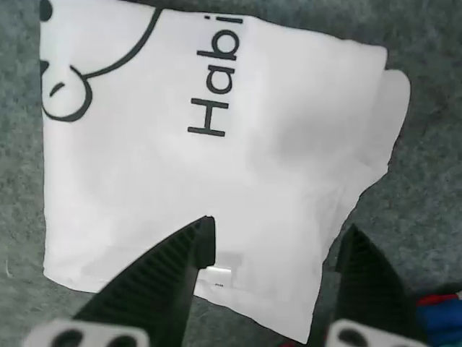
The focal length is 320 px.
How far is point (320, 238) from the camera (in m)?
0.20
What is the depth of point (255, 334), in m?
0.23
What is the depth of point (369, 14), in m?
0.16
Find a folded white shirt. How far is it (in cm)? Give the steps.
Pixel: (216, 138)
Edges: (43, 125), (358, 198)
Span in the image = sqrt((358 - 43)^2 + (198 - 125)^2) = 323 px
Real span ≈ 18.0 cm
Depth = focal length * real span / span in the image = 320 * 18.0 / 323 = 17.8 cm
